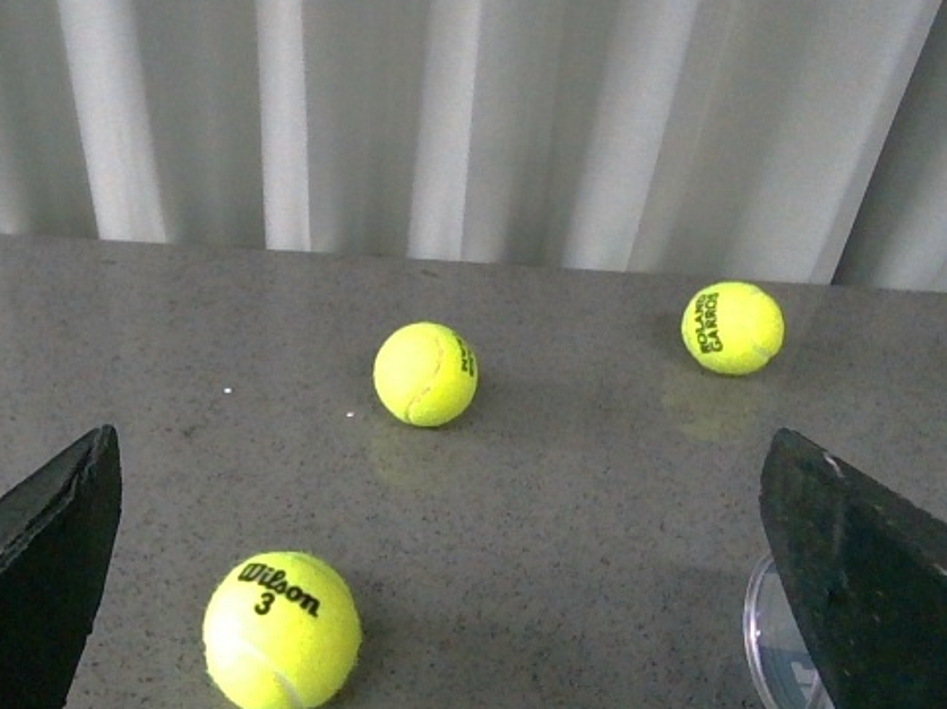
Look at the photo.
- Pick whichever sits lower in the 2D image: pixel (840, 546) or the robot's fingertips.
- pixel (840, 546)
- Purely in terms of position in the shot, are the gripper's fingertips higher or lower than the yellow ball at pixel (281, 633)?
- higher
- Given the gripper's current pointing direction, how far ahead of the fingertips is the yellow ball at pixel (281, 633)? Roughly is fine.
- 5 in
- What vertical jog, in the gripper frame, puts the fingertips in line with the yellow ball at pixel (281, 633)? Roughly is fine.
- 8 in down
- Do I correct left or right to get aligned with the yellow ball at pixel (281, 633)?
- left
